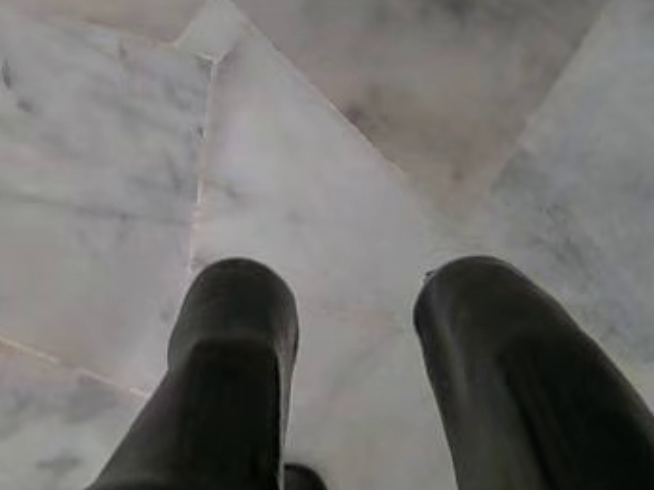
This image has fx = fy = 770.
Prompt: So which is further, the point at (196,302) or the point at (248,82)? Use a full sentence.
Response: Of the point at (196,302) and the point at (248,82), the one sitting further away is the point at (248,82).

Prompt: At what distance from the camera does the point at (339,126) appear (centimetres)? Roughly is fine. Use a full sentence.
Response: In camera coordinates, the point at (339,126) has a depth of 70cm.

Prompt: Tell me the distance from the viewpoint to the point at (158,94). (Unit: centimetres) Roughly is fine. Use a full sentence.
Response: The camera's distance to the point at (158,94) comes out to 71cm.

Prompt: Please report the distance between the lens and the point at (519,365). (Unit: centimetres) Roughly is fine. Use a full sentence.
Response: The distance from the camera to the point at (519,365) is 8cm.

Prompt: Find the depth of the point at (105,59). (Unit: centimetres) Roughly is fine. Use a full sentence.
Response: In camera coordinates, the point at (105,59) has a depth of 72cm.

